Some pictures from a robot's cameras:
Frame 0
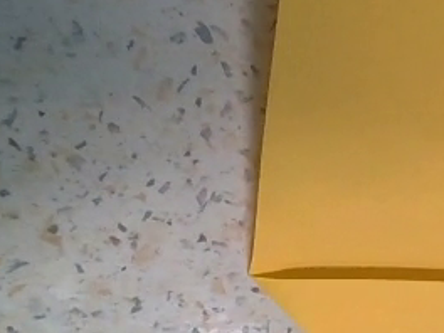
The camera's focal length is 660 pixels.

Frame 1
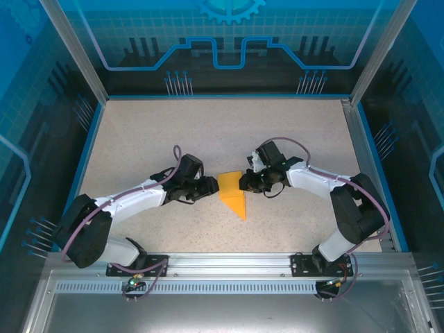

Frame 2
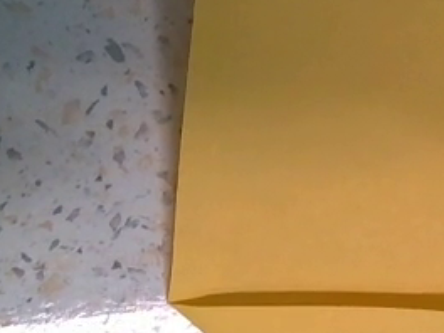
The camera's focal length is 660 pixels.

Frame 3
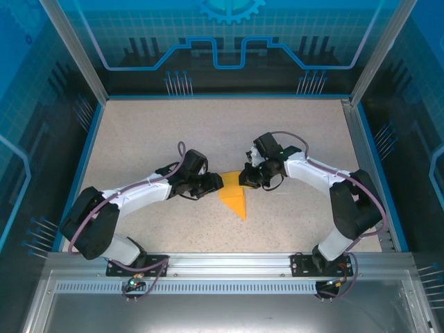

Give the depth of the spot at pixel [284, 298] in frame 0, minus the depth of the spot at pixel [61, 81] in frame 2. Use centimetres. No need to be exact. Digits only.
3
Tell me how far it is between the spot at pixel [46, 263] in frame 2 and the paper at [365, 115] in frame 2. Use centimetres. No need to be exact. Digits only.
8
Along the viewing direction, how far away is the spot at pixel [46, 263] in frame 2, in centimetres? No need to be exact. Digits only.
14
